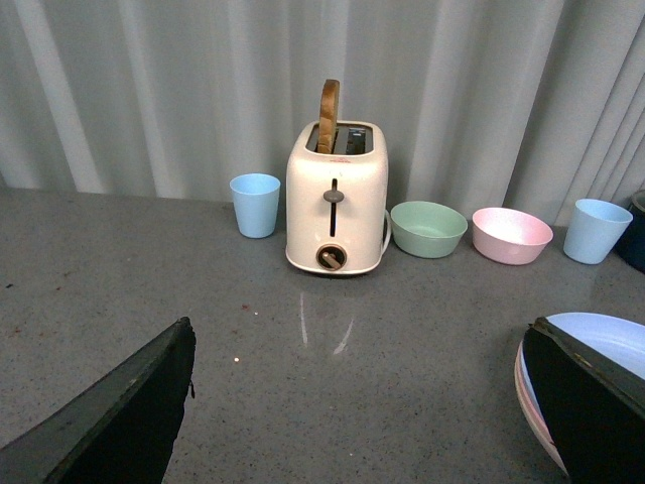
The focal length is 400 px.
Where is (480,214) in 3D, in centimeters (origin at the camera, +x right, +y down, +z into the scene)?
(26.6, -5.7, 67.6)

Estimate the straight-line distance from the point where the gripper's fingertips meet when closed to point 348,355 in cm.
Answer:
35.7

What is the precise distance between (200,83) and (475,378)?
0.61 metres

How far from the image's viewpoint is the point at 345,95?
655mm

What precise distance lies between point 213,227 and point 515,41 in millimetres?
544

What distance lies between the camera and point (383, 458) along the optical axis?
34.3 centimetres

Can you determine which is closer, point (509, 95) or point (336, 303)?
point (336, 303)

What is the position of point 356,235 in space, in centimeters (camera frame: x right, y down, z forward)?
(4.3, -1.6, 51.3)

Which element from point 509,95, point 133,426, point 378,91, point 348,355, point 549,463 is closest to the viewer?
point 133,426

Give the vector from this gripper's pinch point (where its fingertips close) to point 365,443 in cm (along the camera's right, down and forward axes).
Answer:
(2.9, 15.1, 25.3)

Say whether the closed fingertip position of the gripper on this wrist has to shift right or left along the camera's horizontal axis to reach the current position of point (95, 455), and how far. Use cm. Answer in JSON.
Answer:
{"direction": "left", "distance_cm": 4.4}

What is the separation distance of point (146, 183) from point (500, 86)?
0.65 metres

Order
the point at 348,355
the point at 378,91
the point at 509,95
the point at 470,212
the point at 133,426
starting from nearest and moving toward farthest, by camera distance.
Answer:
the point at 133,426
the point at 348,355
the point at 509,95
the point at 378,91
the point at 470,212

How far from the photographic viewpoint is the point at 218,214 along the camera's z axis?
73.9 centimetres

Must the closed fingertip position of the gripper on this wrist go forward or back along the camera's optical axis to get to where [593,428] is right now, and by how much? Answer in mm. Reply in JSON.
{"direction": "back", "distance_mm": 24}

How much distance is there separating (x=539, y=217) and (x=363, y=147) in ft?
1.23

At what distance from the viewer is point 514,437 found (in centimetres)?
36.3

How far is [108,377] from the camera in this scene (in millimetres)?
75

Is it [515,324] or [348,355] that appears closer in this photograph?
[348,355]

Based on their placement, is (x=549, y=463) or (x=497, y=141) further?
(x=497, y=141)

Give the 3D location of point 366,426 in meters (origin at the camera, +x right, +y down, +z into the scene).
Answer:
(0.041, 0.164, 0.369)

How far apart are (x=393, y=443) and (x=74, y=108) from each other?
2.342ft

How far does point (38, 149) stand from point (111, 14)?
0.32 meters

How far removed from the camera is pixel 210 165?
0.75 metres

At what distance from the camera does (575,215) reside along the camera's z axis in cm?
61.6

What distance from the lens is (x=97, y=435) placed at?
0.06 meters

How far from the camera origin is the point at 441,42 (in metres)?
0.58
